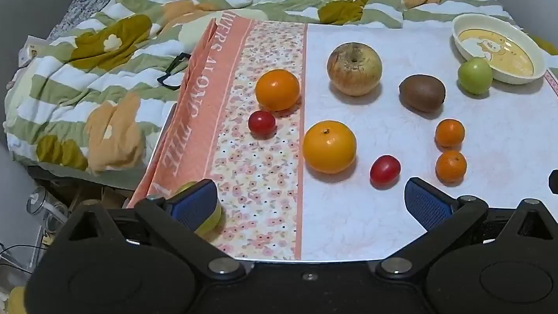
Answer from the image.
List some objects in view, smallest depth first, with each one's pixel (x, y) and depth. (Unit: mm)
- orange fruit: [451, 166], 292 mm
- orange fruit: [329, 147], 296 mm
- red cherry tomato: [386, 168], 298 mm
- orange fruit: [450, 133], 319 mm
- red cherry tomato: [260, 122], 350 mm
- brown kiwi: [424, 93], 356 mm
- yellow red apple: [355, 69], 363 mm
- orange fruit: [278, 89], 367 mm
- green fruit: [475, 75], 373 mm
- white yellow oval dish: [513, 57], 452 mm

